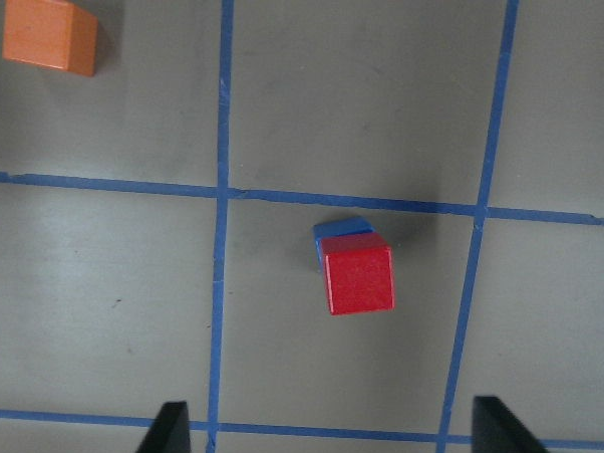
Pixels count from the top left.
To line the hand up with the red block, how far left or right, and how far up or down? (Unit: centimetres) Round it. Right: 3 centimetres; up: 3 centimetres
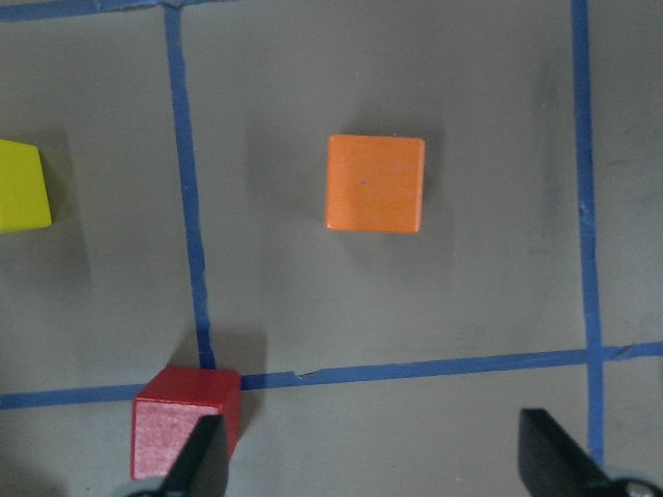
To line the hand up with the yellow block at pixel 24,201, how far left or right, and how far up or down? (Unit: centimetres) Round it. Left: 19 centimetres; up: 7 centimetres
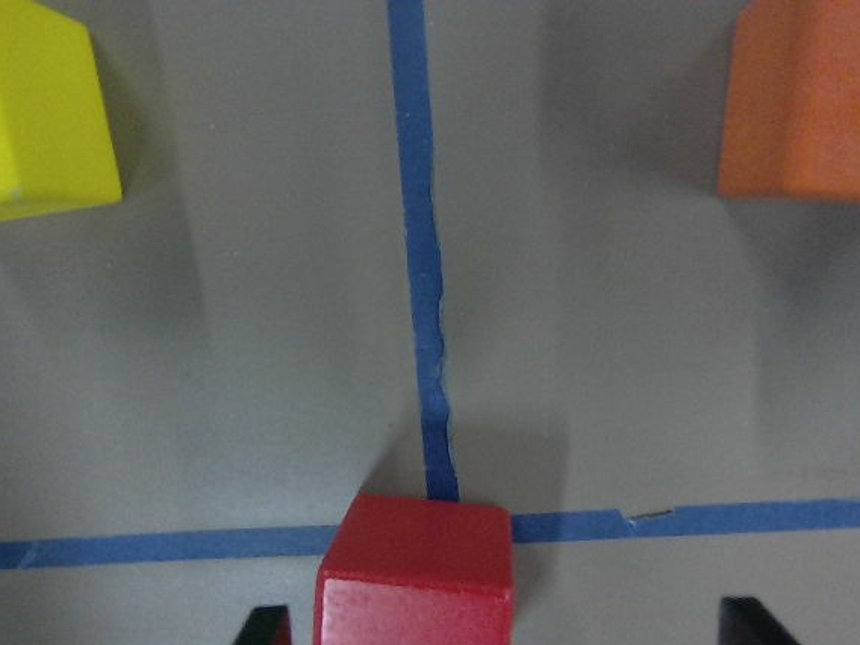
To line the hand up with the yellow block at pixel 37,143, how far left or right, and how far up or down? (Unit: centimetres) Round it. Left: 11 centimetres; up: 11 centimetres
